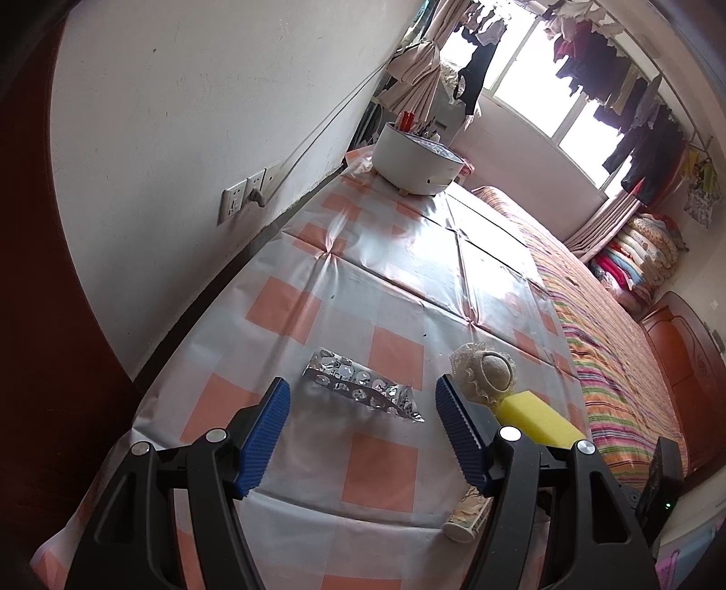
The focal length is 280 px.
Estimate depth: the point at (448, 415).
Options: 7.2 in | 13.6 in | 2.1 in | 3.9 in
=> 3.9 in
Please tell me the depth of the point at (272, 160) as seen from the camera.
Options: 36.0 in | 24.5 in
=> 24.5 in
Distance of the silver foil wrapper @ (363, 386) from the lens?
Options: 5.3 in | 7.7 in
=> 7.7 in
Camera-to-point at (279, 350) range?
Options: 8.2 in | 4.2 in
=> 8.2 in
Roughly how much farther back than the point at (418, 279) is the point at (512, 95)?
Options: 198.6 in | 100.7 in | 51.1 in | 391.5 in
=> 51.1 in
